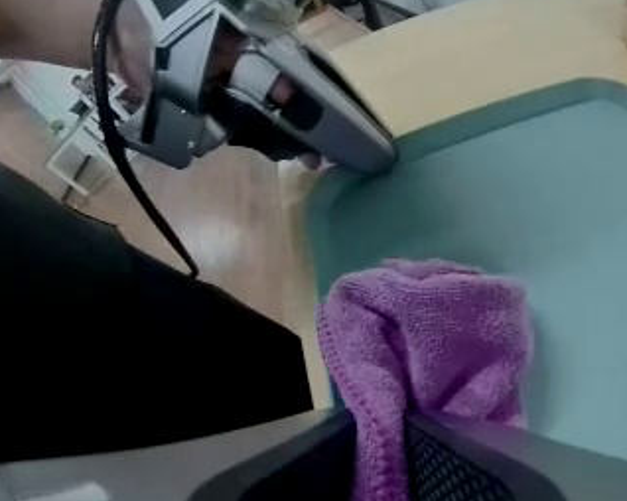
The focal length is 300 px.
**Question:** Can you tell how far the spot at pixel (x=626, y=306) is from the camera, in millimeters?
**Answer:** Approximately 79 mm.

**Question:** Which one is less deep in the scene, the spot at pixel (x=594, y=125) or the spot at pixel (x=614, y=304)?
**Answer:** The spot at pixel (x=614, y=304), by the look of it.

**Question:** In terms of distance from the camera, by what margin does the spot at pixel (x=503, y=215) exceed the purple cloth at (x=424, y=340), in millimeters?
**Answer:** My estimate is 34 mm.

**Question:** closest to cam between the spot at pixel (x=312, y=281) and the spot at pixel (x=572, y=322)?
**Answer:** The spot at pixel (x=572, y=322), it seems.

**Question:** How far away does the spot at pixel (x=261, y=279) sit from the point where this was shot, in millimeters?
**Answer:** It's about 1288 mm away.

